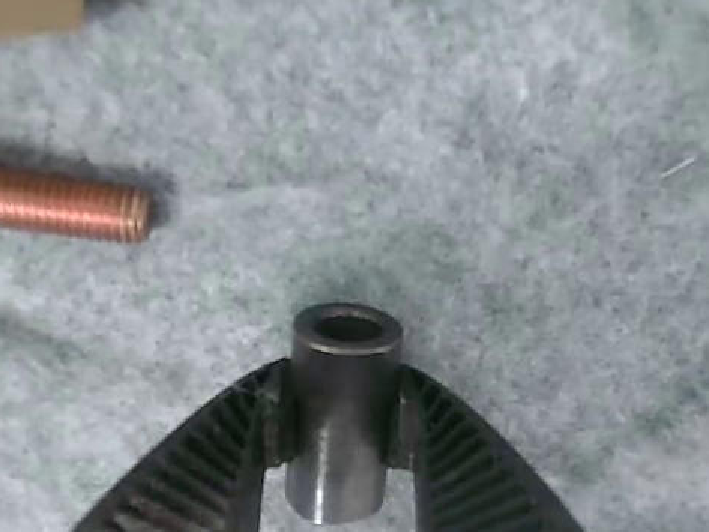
Prompt: What is the true 3D distance from the black sleeve near [344, 426] to the spot at [53, 427], in mm?
Response: 58

Prompt: What is the true 3D distance from the spot at [633, 400] to the spot at [256, 256], in mm?
Response: 75

Prompt: What is the true 3D distance from the spot at [494, 487] to the spot at [232, 39], in mm?
Response: 79

